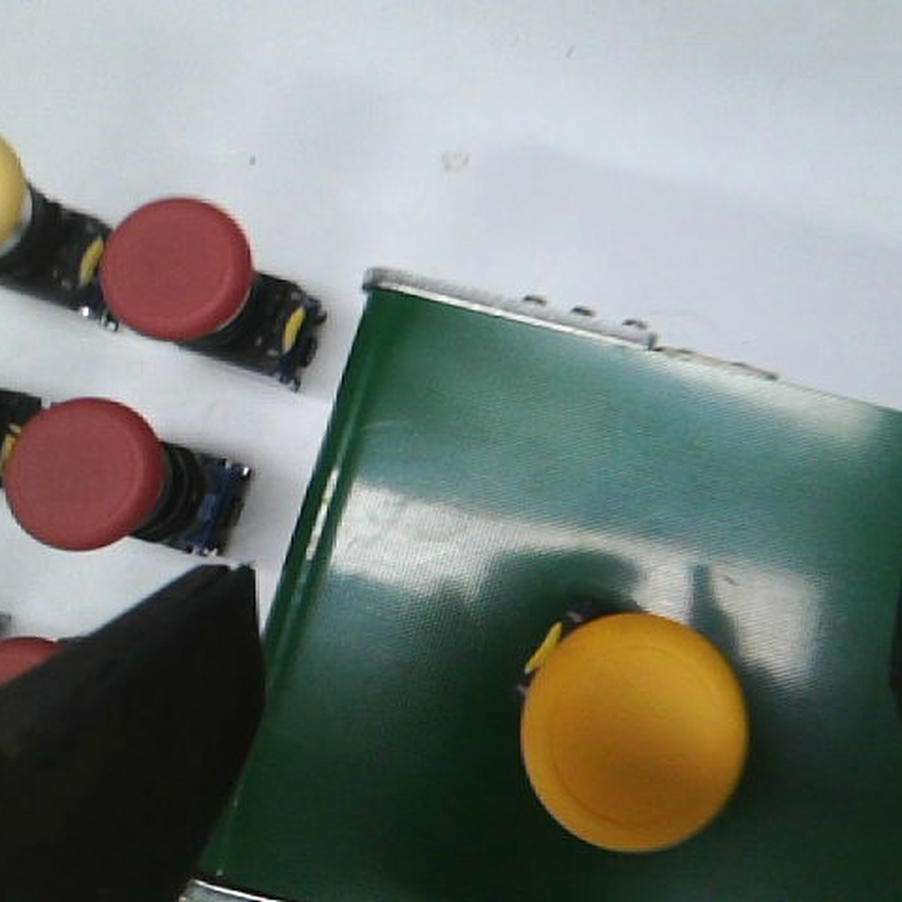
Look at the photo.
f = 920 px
the red button at (177, 273) span across - 1.5 inches.
